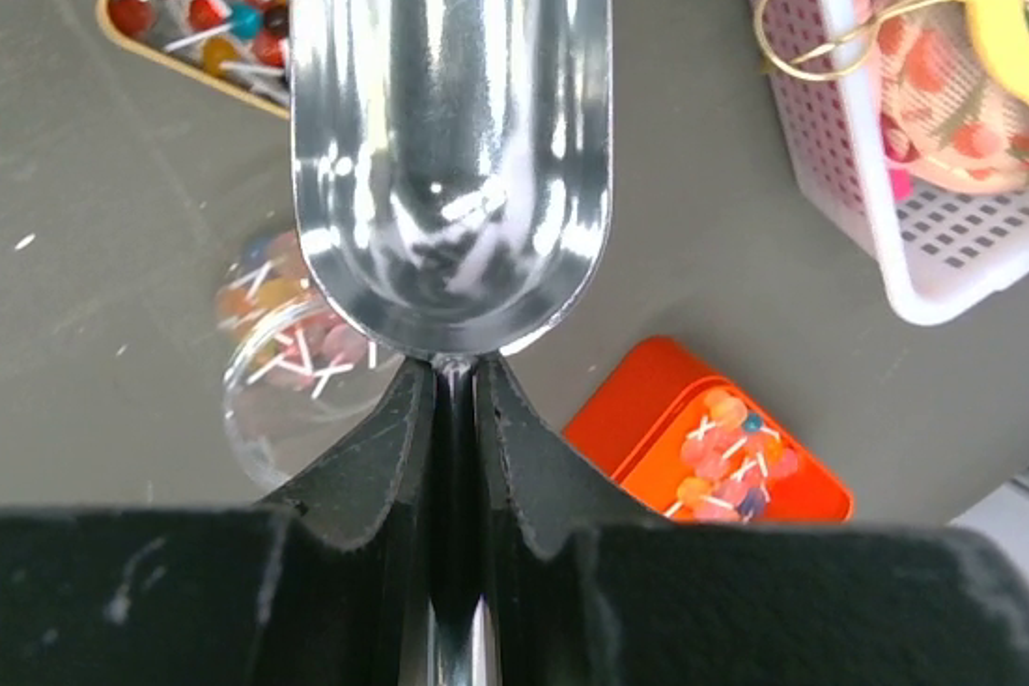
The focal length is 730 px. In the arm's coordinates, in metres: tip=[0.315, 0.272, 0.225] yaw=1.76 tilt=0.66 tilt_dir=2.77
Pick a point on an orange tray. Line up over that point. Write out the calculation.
Orange tray: pixel (632, 430)
Going straight down, the gripper lands at: (292, 174)
Gap right in the image: about 0.166 m
Gap up in the image: about -0.145 m
Image right, in the arm's axes = (cos(yaw), sin(yaw)) = (cos(1.76), sin(1.76)) = (-0.188, 0.982)
Image up, in the arm's axes = (-sin(yaw), cos(yaw)) = (-0.982, -0.188)
Move = gap right * image right + gap up * image up = 0.166 * (-0.188, 0.982) + (-0.145) * (-0.982, -0.188) = (0.111, 0.190) m
Goal = tip + move = (0.315, 0.272) + (0.111, 0.190) = (0.426, 0.462) m
Distance to move = sqrt(0.111^2 + 0.190^2) = 0.220 m
Lined up to begin with (within 0.02 m)? 0.220 >= 0.02, so no
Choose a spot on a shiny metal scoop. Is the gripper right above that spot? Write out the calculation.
Shiny metal scoop: pixel (452, 62)
Going straight down, the gripper lands at: (292, 174)
Gap right in the image: about -0.008 m (measured parallel to the ground, though from here the point appears right of the landing spot)
Gap up in the image: about 0.062 m
Image right, in the arm's axes = (cos(yaw), sin(yaw)) = (cos(1.76), sin(1.76)) = (-0.188, 0.982)
Image up, in the arm's axes = (-sin(yaw), cos(yaw)) = (-0.982, -0.188)
Move = gap right * image right + gap up * image up = -0.008 * (-0.188, 0.982) + 0.062 * (-0.982, -0.188) = (-0.059, -0.020) m
Goal = tip + move = (0.315, 0.272) + (-0.059, -0.020) = (0.256, 0.252) m
Distance to move = sqrt((-0.059)^2 + (-0.020)^2) = 0.062 m
Lined up (within 0.02 m)? 0.062 >= 0.02, so no
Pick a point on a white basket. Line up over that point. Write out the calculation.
White basket: pixel (947, 249)
Going straight down, the gripper lands at: (292, 174)
Gap right in the image: about 0.321 m
Gap up in the image: about -0.044 m
Image right, in the arm's axes = (cos(yaw), sin(yaw)) = (cos(1.76), sin(1.76)) = (-0.188, 0.982)
Image up, in the arm's axes = (-sin(yaw), cos(yaw)) = (-0.982, -0.188)
Move = gap right * image right + gap up * image up = 0.321 * (-0.188, 0.982) + (-0.044) * (-0.982, -0.188) = (-0.017, 0.323) m
Goal = tip + move = (0.315, 0.272) + (-0.017, 0.323) = (0.298, 0.595) m
Distance to move = sqrt((-0.017)^2 + 0.323^2) = 0.323 m
Lined up to begin with (within 0.02 m)? 0.323 >= 0.02, so no
